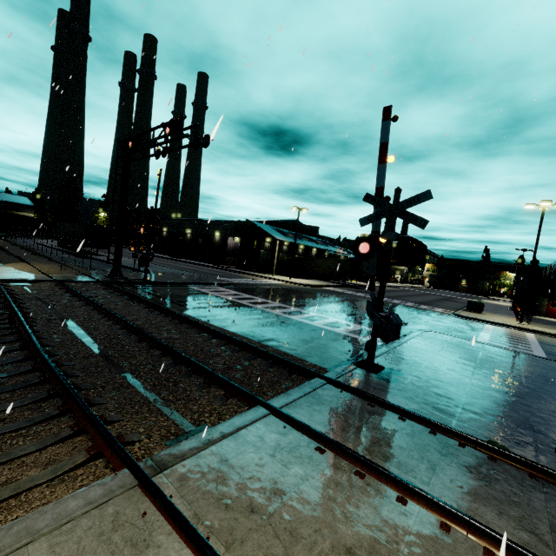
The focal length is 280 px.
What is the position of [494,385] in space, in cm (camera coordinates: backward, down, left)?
(-804, 310, -627)

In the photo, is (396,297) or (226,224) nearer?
(396,297)

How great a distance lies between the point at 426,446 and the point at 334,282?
40579mm

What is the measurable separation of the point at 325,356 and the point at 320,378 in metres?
2.62

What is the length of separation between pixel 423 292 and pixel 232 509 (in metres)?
61.3

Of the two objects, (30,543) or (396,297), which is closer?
(30,543)

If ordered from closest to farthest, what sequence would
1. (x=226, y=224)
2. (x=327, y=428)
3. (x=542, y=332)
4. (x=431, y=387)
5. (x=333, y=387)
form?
1. (x=327, y=428)
2. (x=333, y=387)
3. (x=431, y=387)
4. (x=542, y=332)
5. (x=226, y=224)

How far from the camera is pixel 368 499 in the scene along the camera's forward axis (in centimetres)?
346

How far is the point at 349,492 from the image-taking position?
3527 millimetres

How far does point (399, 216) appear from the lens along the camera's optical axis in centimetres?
757

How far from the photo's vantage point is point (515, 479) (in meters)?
4.18

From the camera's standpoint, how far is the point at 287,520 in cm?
303

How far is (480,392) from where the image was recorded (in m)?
7.38

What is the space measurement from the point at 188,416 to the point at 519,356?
13793mm

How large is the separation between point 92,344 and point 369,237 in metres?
8.36

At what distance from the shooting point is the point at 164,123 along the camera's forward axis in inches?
505

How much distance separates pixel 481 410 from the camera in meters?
6.32

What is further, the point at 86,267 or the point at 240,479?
the point at 86,267

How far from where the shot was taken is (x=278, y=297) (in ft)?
71.0

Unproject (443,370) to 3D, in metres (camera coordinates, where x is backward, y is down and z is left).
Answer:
(-8.73, 2.91, -5.20)

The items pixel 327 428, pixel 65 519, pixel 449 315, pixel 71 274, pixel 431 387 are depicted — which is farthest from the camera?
pixel 449 315

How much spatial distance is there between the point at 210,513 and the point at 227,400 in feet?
8.17

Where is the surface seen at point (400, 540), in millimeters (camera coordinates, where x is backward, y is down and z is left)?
(-2977, 2814, -1316)
